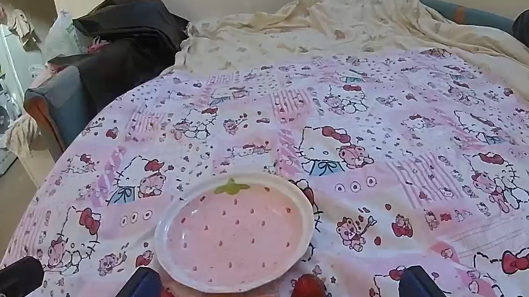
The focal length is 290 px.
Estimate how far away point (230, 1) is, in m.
1.37
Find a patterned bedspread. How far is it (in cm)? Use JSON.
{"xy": [456, 180], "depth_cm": 35.0}
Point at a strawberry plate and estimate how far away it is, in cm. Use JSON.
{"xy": [165, 236], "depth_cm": 34.2}
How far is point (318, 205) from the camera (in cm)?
36.7
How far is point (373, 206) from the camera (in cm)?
35.0
